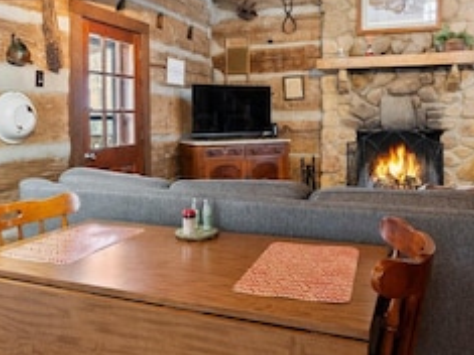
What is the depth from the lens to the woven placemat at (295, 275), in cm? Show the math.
Edges: (235, 282), (353, 290)
Physical size across the line of sight ≈ 34.1 cm
Size in the image = √((353 - 235)² + (290 - 282)²) = 118 px
Focal length ≈ 460 px
Depth = focal length × physical size / size in the image = 460 × 34.1 / 118 = 132.9 cm
